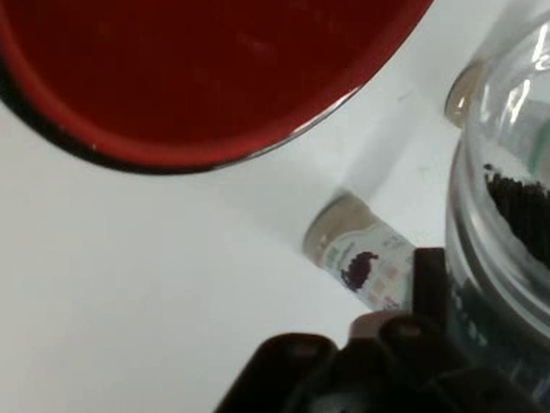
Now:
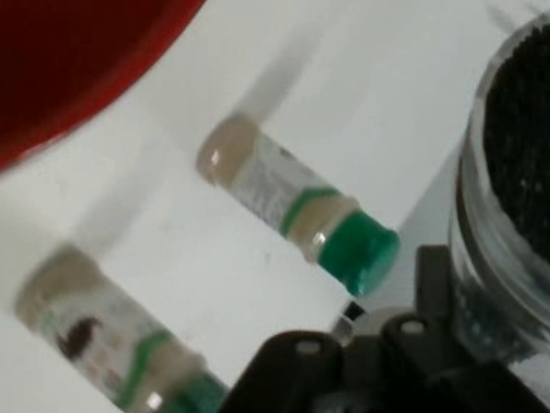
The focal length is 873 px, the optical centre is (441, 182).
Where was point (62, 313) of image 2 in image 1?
[344, 250]
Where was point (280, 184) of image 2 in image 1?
[525, 119]
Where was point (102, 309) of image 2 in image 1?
[376, 245]
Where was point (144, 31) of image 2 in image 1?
out of view
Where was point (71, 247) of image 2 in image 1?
[346, 192]
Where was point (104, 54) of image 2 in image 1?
[375, 19]
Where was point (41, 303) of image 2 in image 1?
[325, 242]
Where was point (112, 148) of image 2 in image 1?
[373, 101]
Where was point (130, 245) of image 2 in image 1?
[393, 188]
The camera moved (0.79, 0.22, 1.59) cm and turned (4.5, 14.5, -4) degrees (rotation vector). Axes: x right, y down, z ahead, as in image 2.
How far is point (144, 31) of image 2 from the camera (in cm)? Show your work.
Match in image 1: out of view, so can't triangulate
Depth: about 23.8 cm
